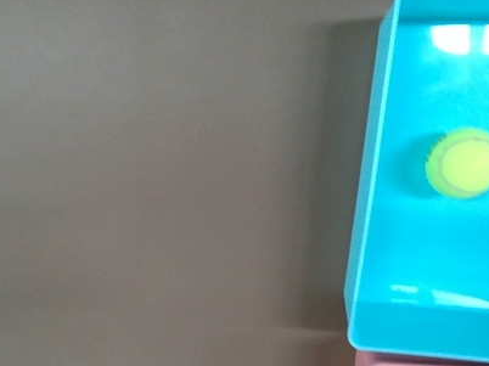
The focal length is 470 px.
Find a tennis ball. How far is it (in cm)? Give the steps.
Pixel: (465, 163)
Edge pixels: (465, 128), (465, 197)
Apparent span = 197 - 128 = 69 px
Physical span ≈ 6.5 cm
Depth = focal length * physical span / apparent span = 470 * 6.5 / 69 = 44.3 cm
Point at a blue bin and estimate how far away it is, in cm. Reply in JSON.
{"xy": [456, 279], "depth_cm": 51.3}
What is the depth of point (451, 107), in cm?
46.6
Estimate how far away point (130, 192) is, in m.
0.54
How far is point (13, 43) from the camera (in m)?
0.51
